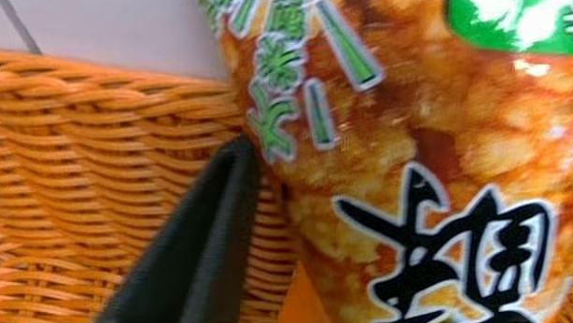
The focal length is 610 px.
Q: Which has the lower depth value, the snack bag at (434, 141) or the point at (40, 117)?
A: The snack bag at (434, 141) is the nearer one.
Q: How far is the point at (40, 117) away from the point at (340, 15)? A rough figure will do.
A: My estimate is 5 inches.
Q: Could you figure out which of the point at (174, 202) and the point at (340, 15) is farther away?
A: The point at (174, 202) sits farther back.
Q: distance from camera to the point at (325, 39)? A rough figure will do.
A: I'd estimate 3 inches.
Q: Looking at this photo, what's the depth of the point at (313, 317)? A rough figure will do.
A: Somewhere near 6 inches.
